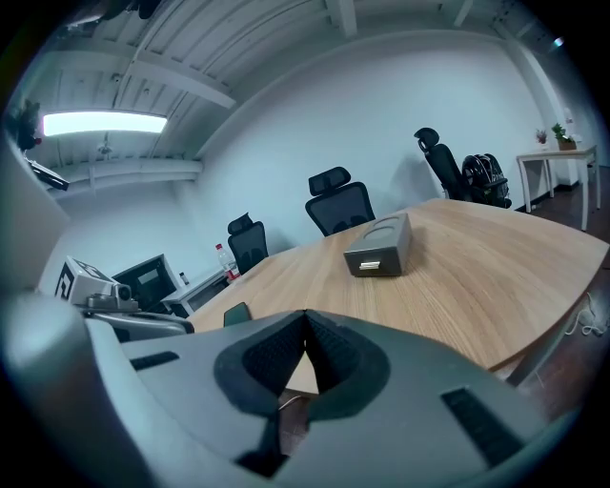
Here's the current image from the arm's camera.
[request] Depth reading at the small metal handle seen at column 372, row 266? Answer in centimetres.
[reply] 27 centimetres
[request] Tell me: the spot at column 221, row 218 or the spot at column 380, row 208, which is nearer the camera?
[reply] The spot at column 380, row 208
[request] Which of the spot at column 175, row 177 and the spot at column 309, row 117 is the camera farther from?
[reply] The spot at column 175, row 177
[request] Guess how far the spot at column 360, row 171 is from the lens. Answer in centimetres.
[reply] 135 centimetres
